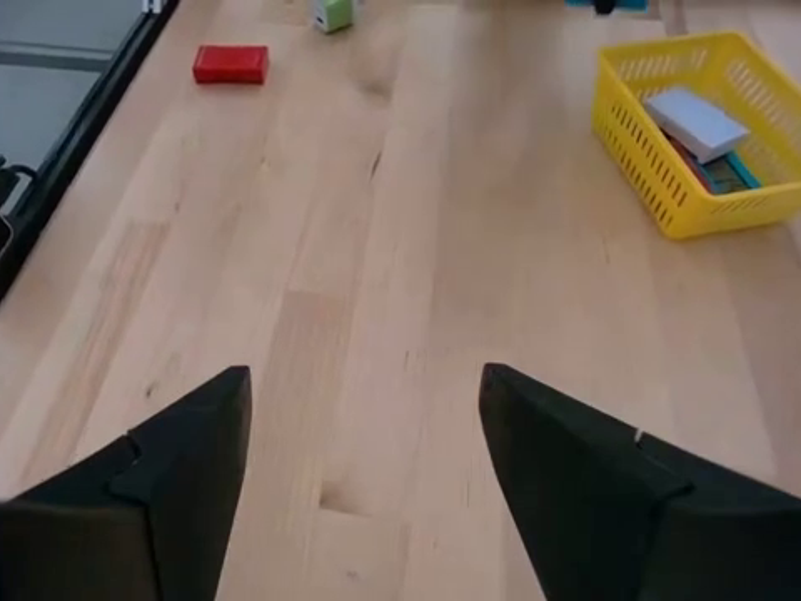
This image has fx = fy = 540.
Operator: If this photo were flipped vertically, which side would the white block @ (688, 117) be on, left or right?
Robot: Right.
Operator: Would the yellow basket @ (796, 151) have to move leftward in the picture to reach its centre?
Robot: Yes.
